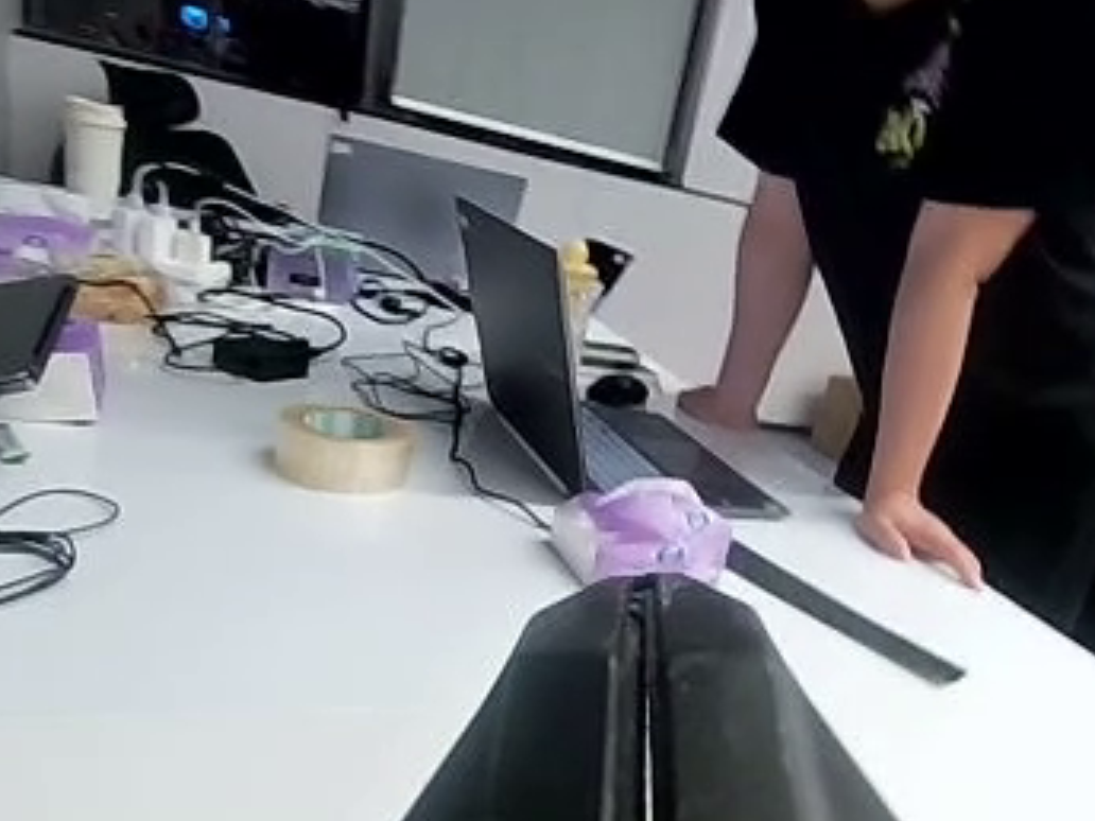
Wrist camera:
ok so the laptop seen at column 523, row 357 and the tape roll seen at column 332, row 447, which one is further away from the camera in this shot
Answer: It's the laptop.
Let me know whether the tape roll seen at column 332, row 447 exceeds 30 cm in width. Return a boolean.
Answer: False
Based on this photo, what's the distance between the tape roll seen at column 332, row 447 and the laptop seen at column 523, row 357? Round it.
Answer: I'd say 24 cm.
